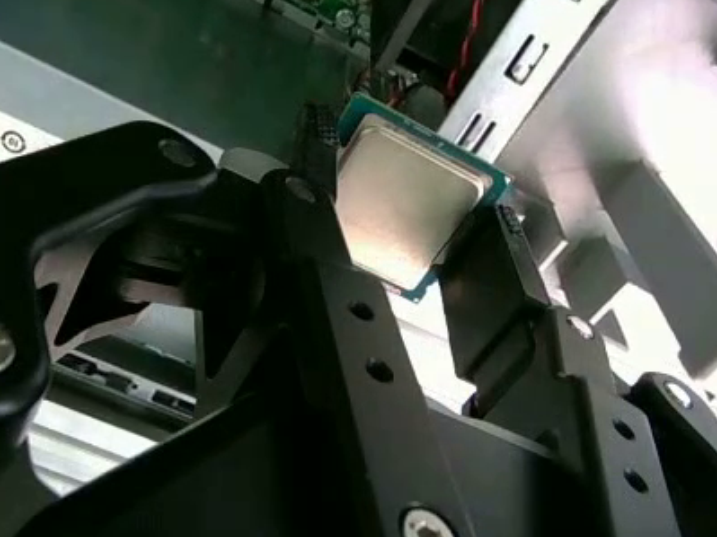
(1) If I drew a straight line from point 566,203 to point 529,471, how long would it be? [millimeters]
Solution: I get 306 millimeters.
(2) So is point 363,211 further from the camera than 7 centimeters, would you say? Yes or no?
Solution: Yes.
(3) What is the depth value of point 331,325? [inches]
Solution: That's 3.3 inches.
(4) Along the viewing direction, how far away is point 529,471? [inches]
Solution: Somewhere near 3.4 inches.
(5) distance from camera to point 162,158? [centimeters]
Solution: 10.3 centimeters from the camera.
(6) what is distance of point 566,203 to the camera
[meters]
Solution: Roughly 0.374 meters from the viewpoint.
